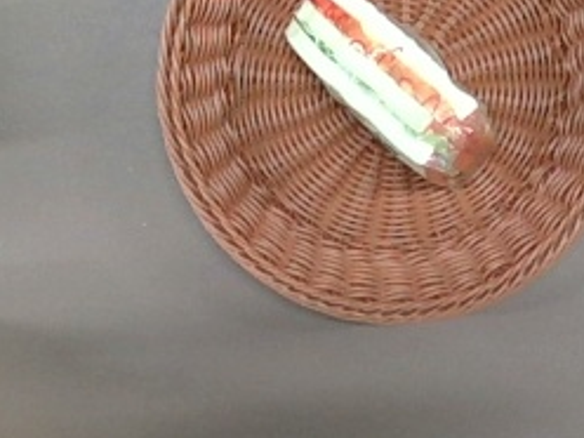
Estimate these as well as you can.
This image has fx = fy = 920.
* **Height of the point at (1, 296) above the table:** 0.0 cm
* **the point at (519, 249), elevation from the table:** 4.4 cm
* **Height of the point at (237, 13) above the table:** 2.0 cm
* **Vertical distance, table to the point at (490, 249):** 3.3 cm
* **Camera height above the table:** 63.1 cm
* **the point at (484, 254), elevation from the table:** 3.4 cm
